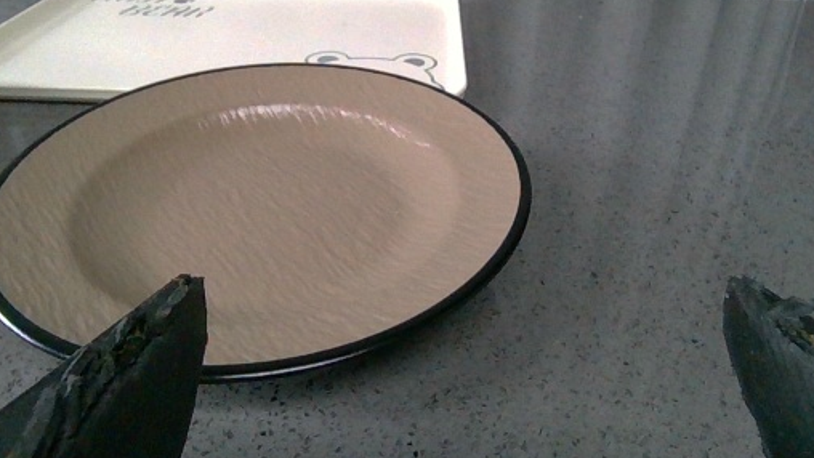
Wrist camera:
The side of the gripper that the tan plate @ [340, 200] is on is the left.
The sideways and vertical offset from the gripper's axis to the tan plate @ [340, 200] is 0.04 m to the left and 0.10 m down.
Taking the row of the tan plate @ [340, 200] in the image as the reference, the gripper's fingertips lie below it.
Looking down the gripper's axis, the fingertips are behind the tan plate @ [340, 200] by 0.18 m.
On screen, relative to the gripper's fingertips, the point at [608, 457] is lower.
